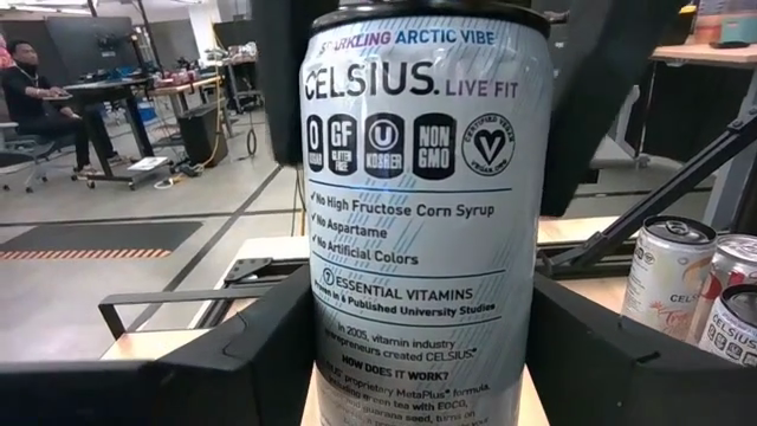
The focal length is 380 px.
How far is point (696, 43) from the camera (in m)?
2.06
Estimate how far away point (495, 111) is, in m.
0.07
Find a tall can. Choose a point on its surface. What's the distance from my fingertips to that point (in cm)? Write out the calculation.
Where the fingertips would meet: pixel (417, 283), depth ≈ 11.0 cm
Tall can: pixel (427, 71), depth ≈ 6.4 cm
Ahead = object depth − fingertip depth = 6.4 − 11.0 = -4.6 cm
Right of the fingertips ≈ -0.2 cm
Down from the fingertips ≈ -4.3 cm
Straight-line distance = √(ahead² + right² + down²) = √((-4.6)² + (-0.2)² + (-4.3)²) = 6.3 cm
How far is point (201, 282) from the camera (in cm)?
213.3
